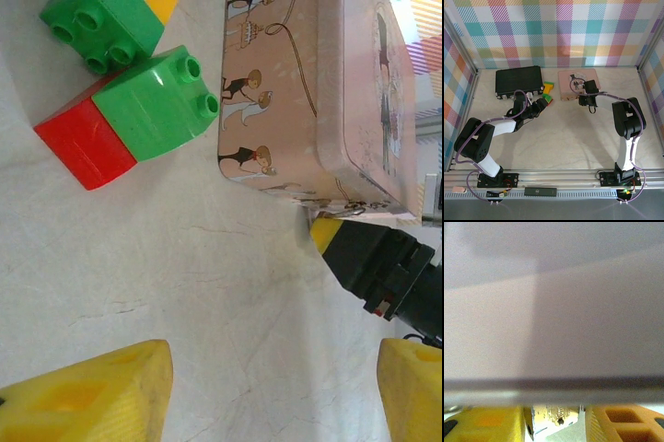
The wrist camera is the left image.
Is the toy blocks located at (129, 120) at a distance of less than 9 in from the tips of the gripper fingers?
Yes

